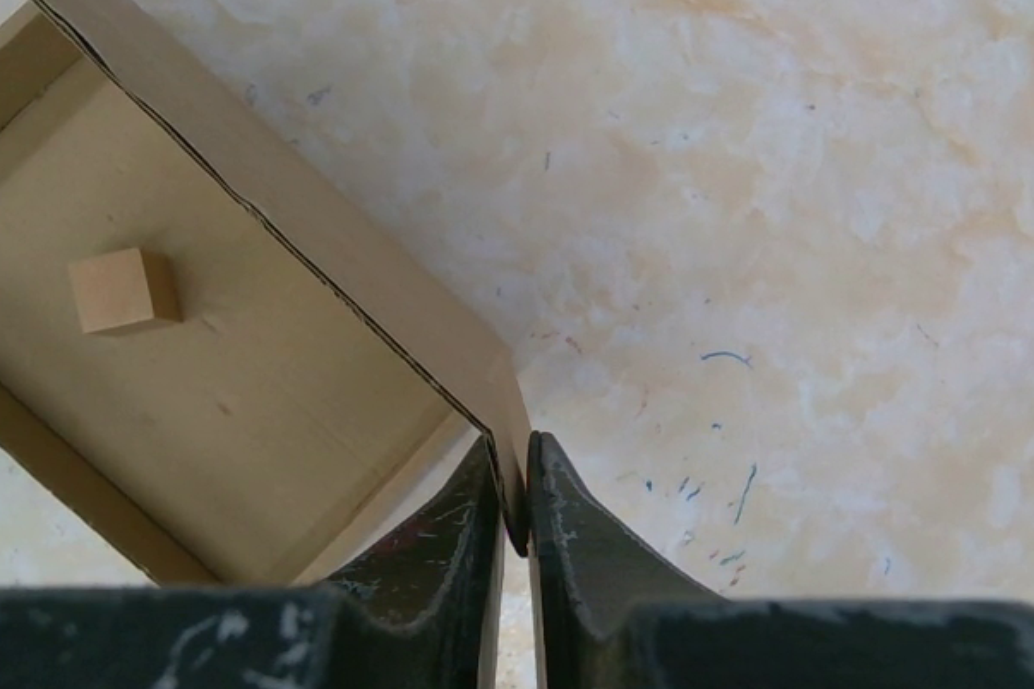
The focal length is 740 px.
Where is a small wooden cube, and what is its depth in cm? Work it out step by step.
Position in the image: (126, 290)
Edges: (117, 252), (133, 331)
Size in pixels = √((133 - 117)² + (331 - 252)²) = 81 px
Physical size ≈ 2.7 cm
Distance from the camera = focal length · physical size / size in pixels = 740 · 2.7 / 81 = 24.7 cm
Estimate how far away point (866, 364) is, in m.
0.299
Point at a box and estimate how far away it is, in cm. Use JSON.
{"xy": [220, 429], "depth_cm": 27.5}
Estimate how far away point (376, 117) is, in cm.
28.5
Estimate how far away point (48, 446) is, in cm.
26.0
